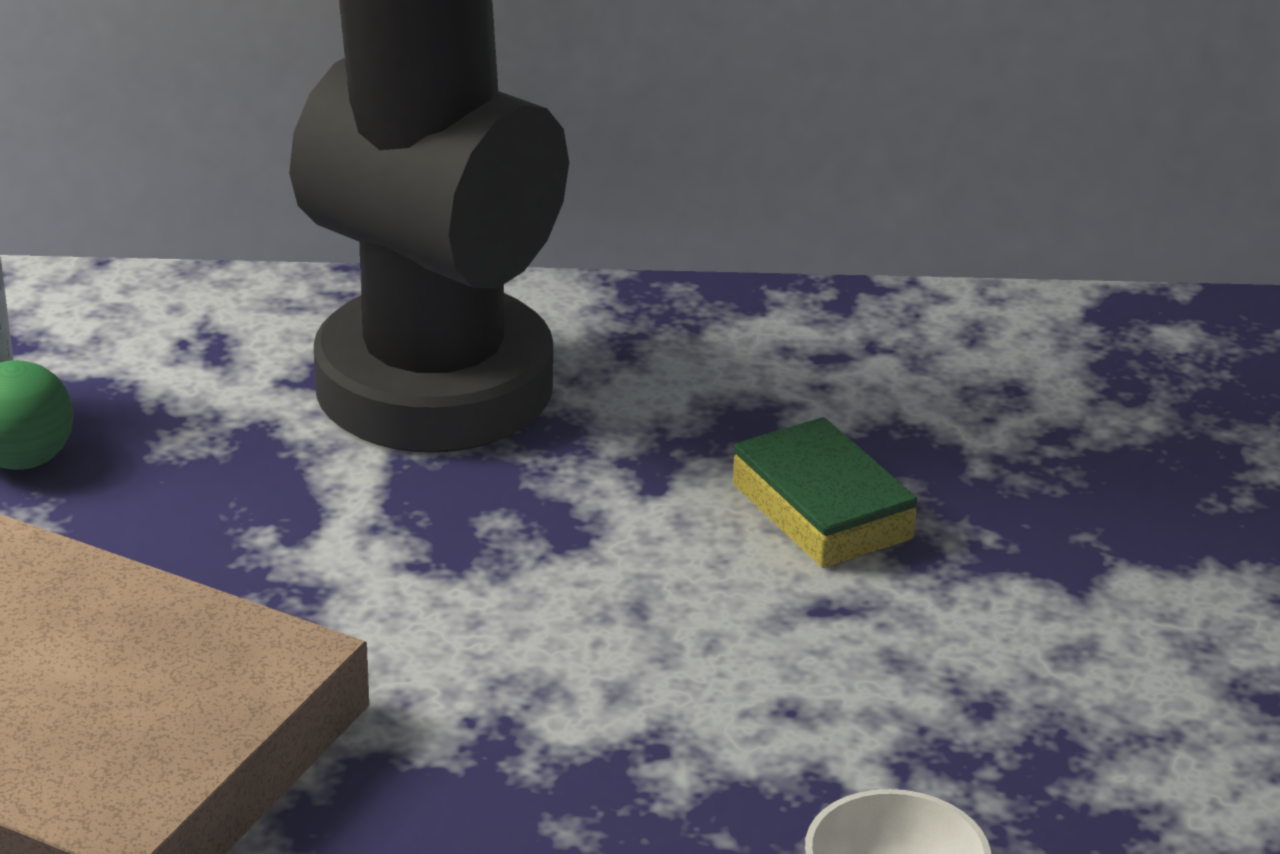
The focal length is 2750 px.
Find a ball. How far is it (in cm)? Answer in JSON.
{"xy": [32, 415], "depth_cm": 140.2}
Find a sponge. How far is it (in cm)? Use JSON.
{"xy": [824, 492], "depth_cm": 138.8}
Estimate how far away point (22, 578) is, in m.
1.290
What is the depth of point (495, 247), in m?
1.412
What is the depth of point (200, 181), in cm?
159.7
